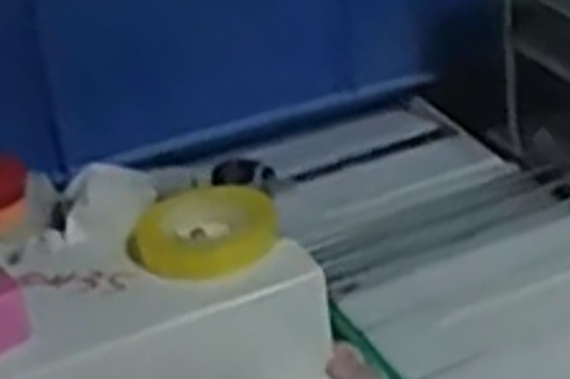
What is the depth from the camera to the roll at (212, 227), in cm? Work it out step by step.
Opposite edges: (127, 241), (279, 224)
Actual size across the view ≈ 5.6 cm
Apparent size = √((279 − 127)² + (241 − 224)²) = 153 px
Focal length ≈ 1450 px
Depth = focal length × actual size / apparent size = 1450 × 5.6 / 153 = 53.1 cm
